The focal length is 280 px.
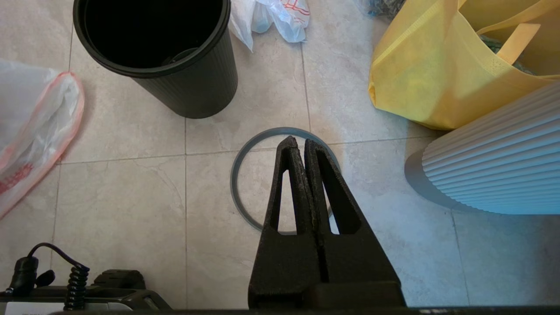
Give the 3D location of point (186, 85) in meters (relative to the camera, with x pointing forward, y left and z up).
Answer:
(0.504, 0.170, 0.130)

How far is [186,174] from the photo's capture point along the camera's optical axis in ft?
2.188

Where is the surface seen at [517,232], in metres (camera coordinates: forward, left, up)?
(0.638, -0.547, -0.172)

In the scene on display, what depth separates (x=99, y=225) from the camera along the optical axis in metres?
0.643

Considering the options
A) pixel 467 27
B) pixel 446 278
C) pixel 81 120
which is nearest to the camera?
pixel 467 27

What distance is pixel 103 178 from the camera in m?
0.665

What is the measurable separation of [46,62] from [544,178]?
104.4 cm

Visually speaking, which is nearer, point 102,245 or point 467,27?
point 467,27

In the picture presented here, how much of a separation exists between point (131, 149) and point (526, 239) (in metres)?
0.955

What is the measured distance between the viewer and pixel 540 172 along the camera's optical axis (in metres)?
0.340

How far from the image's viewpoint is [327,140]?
0.681m

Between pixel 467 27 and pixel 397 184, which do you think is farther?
pixel 397 184

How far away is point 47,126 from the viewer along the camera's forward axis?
2.188 feet

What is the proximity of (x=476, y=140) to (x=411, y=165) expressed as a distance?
21.5 centimetres

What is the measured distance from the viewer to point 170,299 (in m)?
0.608

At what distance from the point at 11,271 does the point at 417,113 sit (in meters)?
0.960

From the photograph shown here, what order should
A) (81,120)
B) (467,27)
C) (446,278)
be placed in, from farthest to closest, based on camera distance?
(81,120) > (446,278) > (467,27)

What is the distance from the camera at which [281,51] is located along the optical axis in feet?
2.387

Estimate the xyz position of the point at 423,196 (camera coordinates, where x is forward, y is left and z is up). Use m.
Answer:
(0.646, -0.331, -0.088)

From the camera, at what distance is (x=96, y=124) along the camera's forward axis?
2.279 ft

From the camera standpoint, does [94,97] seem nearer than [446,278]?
No

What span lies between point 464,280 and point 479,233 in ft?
0.365

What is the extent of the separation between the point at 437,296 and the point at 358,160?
34.1 centimetres
